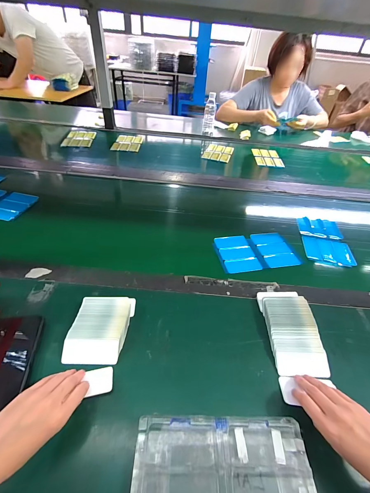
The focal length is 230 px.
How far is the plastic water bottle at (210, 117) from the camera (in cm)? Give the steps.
Edge pixels: (212, 92), (206, 135)
Actual span: about 23.8 cm
Apparent span = sqrt((212 - 206)^2 + (135 - 92)^2) = 43 px
Depth = focal length * actual span / apparent span = 230 * 23.8 / 43 = 127.3 cm
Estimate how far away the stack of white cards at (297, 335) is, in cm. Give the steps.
Edge pixels: (257, 293), (328, 378)
Actual span: about 19.6 cm
Apparent span = sqrt((328 - 257)^2 + (378 - 293)^2) = 111 px
Depth = focal length * actual span / apparent span = 230 * 19.6 / 111 = 40.6 cm
